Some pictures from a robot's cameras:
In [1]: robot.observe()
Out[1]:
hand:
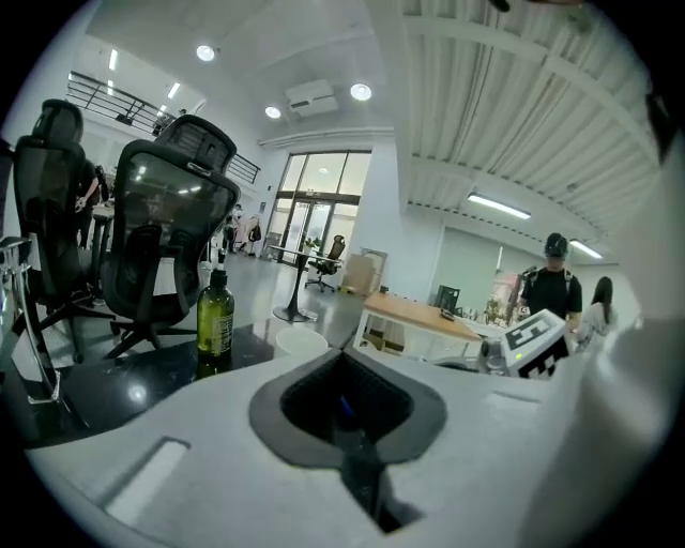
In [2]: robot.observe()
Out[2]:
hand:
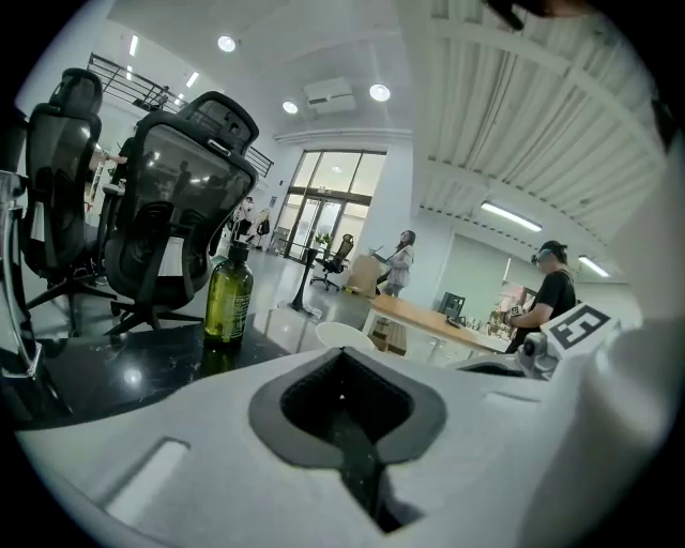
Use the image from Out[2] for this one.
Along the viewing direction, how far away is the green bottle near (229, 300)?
0.18 m
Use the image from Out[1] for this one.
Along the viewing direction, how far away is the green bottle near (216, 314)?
0.20 m
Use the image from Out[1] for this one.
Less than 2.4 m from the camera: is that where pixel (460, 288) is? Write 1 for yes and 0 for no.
0
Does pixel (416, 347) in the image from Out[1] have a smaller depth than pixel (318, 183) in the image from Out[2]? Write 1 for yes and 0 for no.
1
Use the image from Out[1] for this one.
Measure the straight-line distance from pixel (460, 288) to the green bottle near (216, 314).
4.85 m
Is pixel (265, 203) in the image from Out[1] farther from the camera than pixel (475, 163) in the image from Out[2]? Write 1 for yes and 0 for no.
1
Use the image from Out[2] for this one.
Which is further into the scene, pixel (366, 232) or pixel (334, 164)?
Pixel (334, 164)
